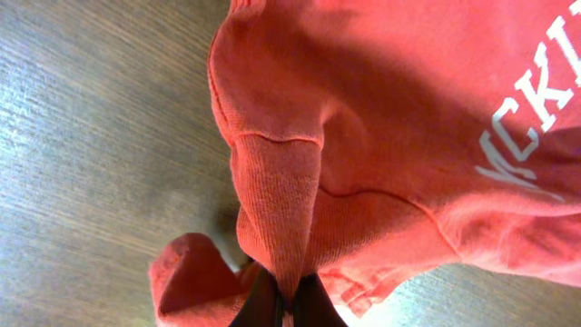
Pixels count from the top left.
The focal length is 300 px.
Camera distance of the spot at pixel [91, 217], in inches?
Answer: 6.1 inches.
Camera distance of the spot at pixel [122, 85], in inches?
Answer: 5.2 inches.
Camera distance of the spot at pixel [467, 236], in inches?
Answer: 6.3 inches.
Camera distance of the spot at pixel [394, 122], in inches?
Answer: 6.0 inches.
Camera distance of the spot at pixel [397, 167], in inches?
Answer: 6.1 inches.
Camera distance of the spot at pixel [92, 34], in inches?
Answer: 4.9 inches.
